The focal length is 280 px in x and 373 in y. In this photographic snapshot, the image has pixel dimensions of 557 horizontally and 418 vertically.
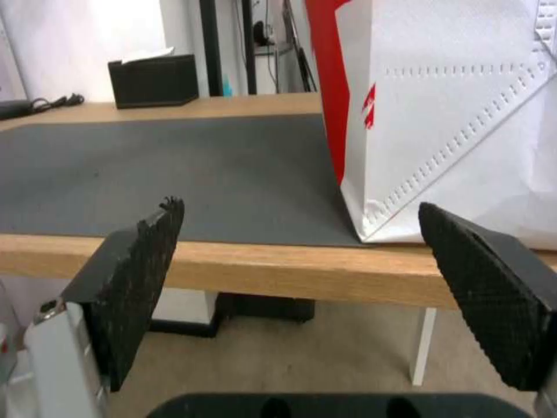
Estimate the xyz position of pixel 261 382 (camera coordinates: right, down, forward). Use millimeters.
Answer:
(-70, 475, 1035)

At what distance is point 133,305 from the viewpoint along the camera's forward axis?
88 mm

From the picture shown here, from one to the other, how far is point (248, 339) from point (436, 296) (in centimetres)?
104.0

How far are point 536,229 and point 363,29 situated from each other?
17.4 centimetres

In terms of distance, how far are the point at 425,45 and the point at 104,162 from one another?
0.458 meters

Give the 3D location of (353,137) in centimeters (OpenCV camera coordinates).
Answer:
(6.1, -4.6, 23.6)

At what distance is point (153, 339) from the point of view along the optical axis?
1217 millimetres

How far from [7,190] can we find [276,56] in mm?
1703

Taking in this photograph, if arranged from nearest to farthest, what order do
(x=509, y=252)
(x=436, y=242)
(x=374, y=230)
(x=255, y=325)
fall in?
(x=509, y=252) → (x=436, y=242) → (x=374, y=230) → (x=255, y=325)

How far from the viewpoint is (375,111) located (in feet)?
0.705

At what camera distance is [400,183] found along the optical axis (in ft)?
0.747

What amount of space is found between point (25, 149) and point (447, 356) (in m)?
1.310

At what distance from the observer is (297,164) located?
0.398 meters

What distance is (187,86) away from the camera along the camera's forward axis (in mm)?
801

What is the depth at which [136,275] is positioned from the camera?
9.0cm

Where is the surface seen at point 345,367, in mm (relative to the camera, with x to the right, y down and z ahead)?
(244, 442, 1058)

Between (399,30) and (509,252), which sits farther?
(399,30)

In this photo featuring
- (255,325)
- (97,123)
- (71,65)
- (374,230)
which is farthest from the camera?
(255,325)

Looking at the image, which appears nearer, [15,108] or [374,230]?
[374,230]

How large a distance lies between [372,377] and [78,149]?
1.021m

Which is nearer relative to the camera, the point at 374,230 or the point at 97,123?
the point at 374,230

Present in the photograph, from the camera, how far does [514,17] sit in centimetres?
17.8

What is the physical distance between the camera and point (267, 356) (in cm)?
111.4
